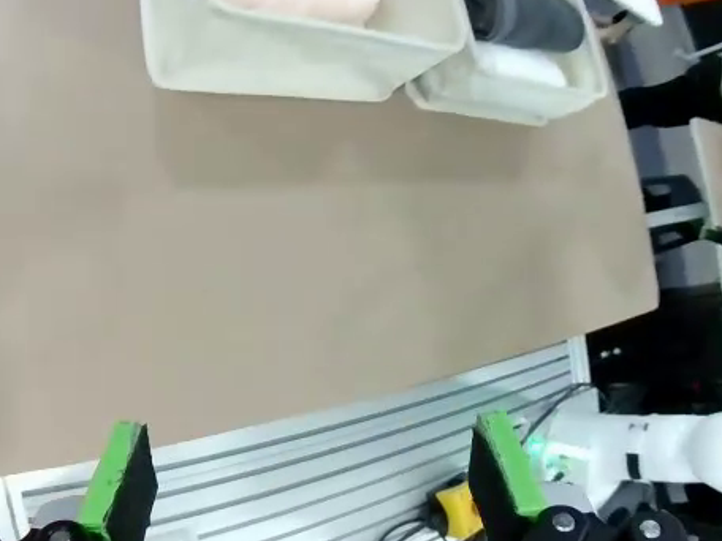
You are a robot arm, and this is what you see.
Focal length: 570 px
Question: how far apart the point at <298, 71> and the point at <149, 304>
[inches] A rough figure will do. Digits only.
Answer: 10

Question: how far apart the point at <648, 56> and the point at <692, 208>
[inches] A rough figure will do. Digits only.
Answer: 82

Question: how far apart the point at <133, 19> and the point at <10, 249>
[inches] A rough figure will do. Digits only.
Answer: 10

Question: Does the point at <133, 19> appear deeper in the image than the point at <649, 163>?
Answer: no

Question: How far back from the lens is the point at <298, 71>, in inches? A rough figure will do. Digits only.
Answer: 20

